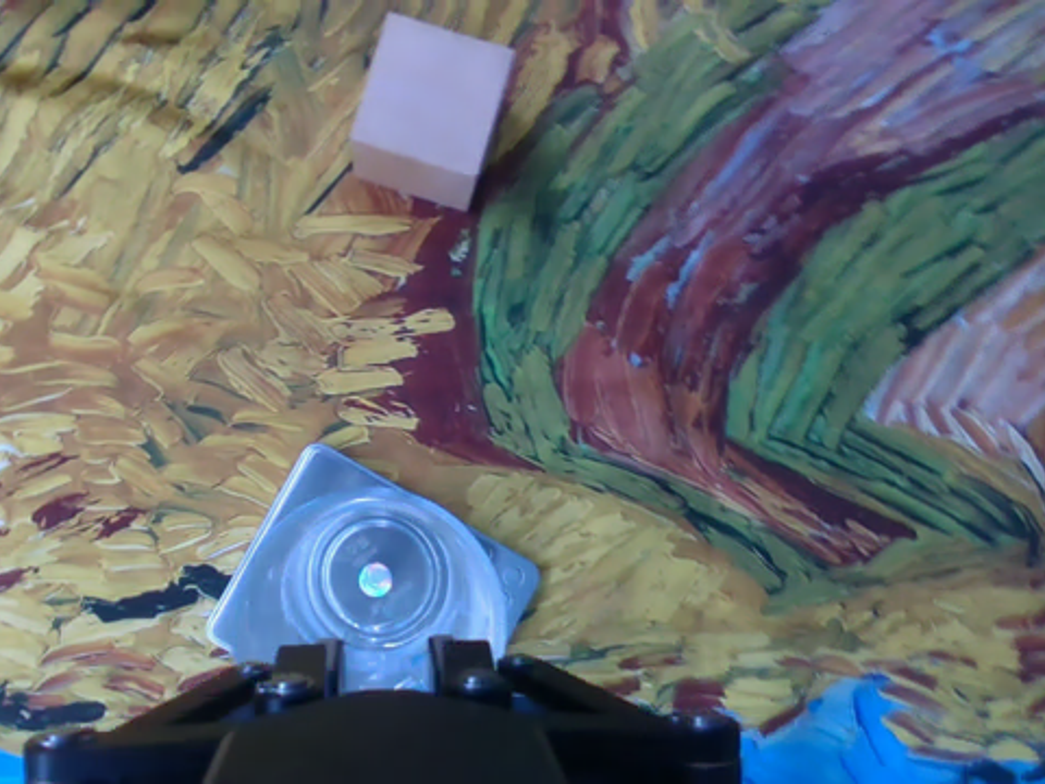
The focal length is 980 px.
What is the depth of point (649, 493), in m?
0.469
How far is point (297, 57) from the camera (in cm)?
48.9
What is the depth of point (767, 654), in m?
0.466
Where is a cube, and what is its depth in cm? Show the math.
Pixel: (440, 72)
Opposite edges: (364, 92), (491, 131)
Apparent size = sqrt((491 - 364)**2 + (131 - 92)**2) = 133 px
Real size ~ 5.8 cm
Distance = focal length * real size / apparent size = 980 * 5.8 / 133 = 42.7 cm
